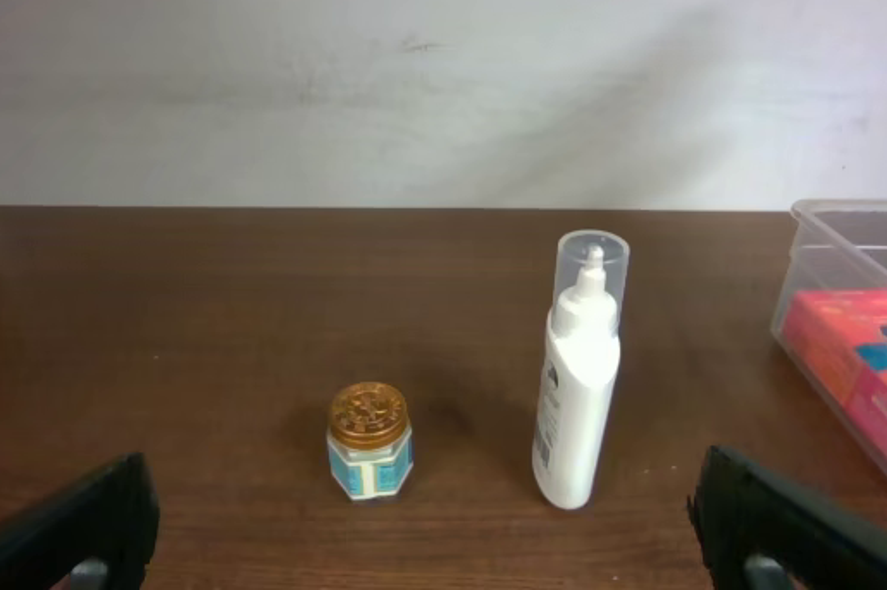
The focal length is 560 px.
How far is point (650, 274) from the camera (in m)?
0.499
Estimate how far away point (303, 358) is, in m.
0.399
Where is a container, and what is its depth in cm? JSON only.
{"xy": [882, 277], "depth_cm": 30.1}
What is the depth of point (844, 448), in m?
0.321
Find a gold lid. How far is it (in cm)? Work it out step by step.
Pixel: (369, 420)
Endpoints: (329, 416), (407, 416)
Apparent span = 407 − 329 = 78 px
Real span ≈ 3.8 cm
Distance from the camera = focal length × real span / apparent span = 560 × 3.8 / 78 = 27.3 cm
